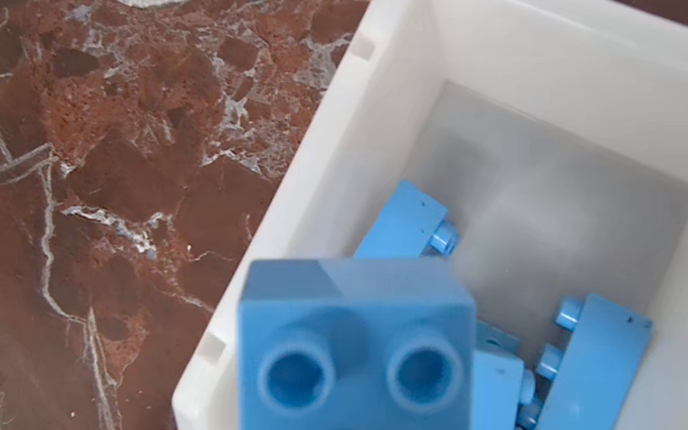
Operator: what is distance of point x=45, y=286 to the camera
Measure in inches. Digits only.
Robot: 10.5
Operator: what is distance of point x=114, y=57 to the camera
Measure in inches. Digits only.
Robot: 10.9
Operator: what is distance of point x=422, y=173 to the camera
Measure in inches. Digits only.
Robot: 8.9
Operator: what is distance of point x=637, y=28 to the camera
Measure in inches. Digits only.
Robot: 5.5
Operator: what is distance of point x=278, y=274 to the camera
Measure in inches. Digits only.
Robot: 3.3
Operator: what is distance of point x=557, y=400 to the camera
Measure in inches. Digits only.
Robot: 6.8
